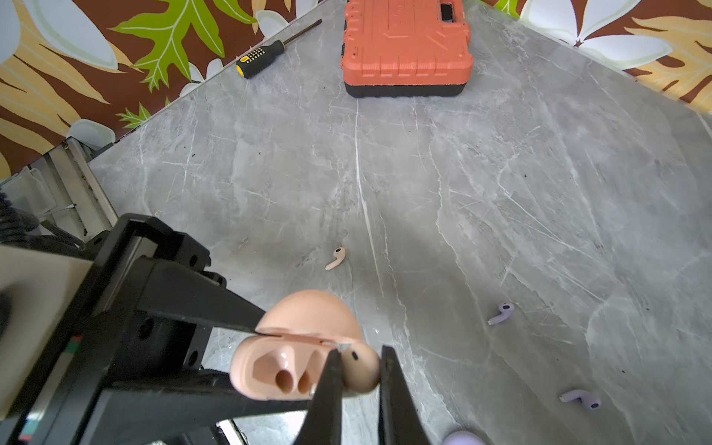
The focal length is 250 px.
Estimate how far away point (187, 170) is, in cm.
38.2
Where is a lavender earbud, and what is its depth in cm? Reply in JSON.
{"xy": [592, 402], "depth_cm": 24.2}
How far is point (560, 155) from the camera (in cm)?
35.3
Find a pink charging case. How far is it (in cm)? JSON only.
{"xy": [278, 360], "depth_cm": 10.2}
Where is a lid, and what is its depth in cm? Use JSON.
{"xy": [312, 314], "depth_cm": 10.2}
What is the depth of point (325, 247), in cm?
32.6
